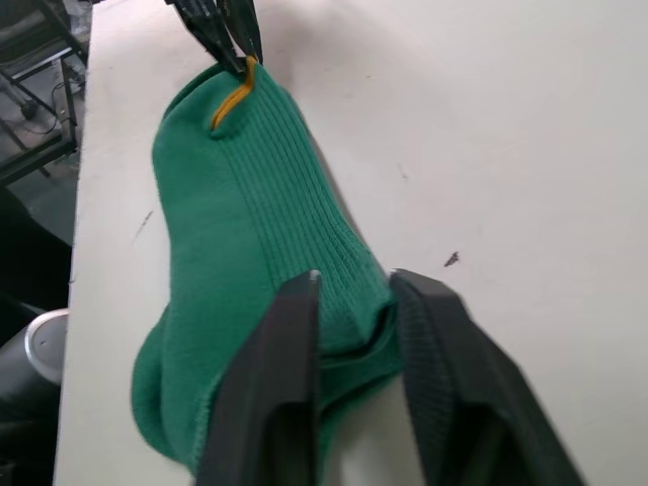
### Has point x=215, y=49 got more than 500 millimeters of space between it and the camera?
Nope

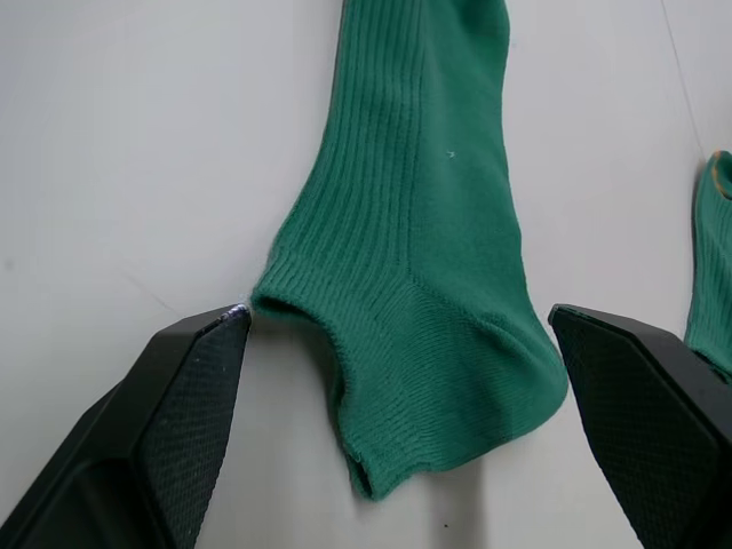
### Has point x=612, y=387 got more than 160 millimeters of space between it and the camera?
Nope

